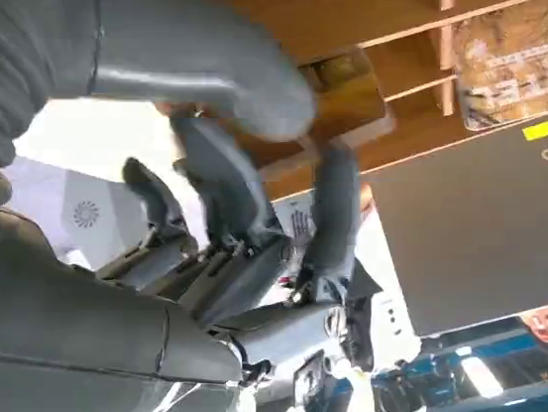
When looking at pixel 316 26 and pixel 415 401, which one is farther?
pixel 415 401

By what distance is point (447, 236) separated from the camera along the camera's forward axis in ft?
1.20

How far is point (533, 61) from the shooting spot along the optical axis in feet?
0.48

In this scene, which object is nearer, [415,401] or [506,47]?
[506,47]

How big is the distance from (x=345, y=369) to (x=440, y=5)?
7.903ft

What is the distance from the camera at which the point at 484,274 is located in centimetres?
34.5

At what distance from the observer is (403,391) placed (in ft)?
7.89

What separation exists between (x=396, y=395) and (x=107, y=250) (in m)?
1.76

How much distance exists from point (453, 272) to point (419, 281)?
29mm

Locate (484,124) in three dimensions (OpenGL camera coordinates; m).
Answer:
(0.078, 0.030, -0.153)

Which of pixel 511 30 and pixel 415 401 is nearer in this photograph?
pixel 511 30

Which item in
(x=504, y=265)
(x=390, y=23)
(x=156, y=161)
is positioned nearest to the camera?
(x=390, y=23)

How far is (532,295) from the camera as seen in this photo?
326mm

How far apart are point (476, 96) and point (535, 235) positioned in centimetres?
24.1

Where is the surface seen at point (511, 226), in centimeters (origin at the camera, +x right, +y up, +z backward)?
(20.1, -1.8, -34.6)

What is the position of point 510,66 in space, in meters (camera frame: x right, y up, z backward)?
(0.085, 0.051, -0.149)

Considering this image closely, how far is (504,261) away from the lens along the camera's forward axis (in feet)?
1.12

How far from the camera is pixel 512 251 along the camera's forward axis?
340 millimetres

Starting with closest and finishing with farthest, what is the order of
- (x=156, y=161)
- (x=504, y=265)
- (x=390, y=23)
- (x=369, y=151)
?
1. (x=390, y=23)
2. (x=369, y=151)
3. (x=504, y=265)
4. (x=156, y=161)

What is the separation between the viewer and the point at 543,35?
0.14 m

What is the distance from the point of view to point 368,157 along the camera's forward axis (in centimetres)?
19.4

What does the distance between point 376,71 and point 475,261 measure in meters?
0.25

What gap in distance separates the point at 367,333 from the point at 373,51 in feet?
7.61
